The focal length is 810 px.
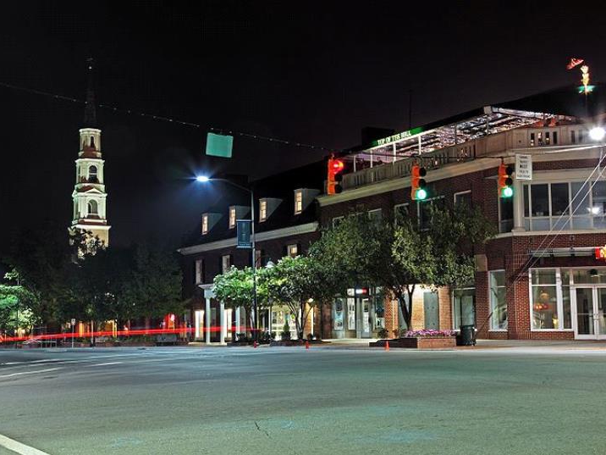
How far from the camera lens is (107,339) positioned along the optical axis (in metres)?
62.1

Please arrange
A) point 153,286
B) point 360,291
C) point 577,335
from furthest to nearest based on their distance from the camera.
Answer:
point 153,286
point 360,291
point 577,335

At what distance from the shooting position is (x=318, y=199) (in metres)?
48.1

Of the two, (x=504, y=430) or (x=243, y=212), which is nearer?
(x=504, y=430)

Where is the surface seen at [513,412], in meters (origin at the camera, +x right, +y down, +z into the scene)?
(2.84, 2.49, 10.99)

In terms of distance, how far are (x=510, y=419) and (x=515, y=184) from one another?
26299mm

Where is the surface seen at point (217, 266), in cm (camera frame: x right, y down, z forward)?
(-616, 279, 5804)

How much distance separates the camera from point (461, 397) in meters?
12.8

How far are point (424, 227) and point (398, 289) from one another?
15.2 ft

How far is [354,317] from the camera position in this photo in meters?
45.5

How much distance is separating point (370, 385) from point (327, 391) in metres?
1.10

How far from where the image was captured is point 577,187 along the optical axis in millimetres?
34908

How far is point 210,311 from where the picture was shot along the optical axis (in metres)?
58.1

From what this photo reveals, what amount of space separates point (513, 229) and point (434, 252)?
4699mm

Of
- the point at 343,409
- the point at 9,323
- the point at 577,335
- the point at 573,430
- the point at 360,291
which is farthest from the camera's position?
the point at 9,323

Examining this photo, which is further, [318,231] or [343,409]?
[318,231]

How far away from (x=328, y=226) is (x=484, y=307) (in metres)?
12.3

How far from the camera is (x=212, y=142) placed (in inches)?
975

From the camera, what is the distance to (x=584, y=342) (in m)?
32.5

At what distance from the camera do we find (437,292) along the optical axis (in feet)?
130

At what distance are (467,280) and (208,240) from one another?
2802cm

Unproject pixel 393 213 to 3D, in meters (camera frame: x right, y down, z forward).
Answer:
(4.00, -0.63, 35.69)

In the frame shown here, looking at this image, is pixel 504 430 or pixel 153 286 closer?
pixel 504 430
